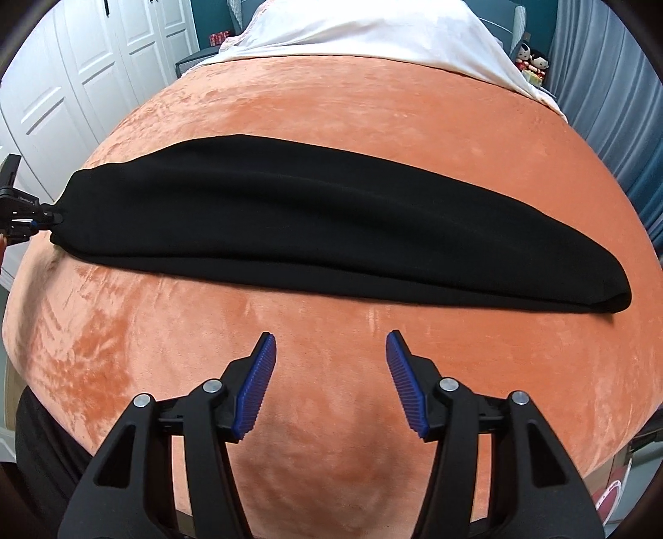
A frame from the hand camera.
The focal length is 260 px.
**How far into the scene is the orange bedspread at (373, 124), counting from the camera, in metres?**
0.380 metres

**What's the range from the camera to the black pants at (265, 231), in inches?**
9.4 inches

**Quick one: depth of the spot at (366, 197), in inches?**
10.0 inches

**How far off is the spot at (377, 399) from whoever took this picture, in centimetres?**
16.8 centimetres

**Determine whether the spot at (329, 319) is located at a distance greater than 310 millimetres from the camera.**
No

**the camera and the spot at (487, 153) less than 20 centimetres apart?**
No

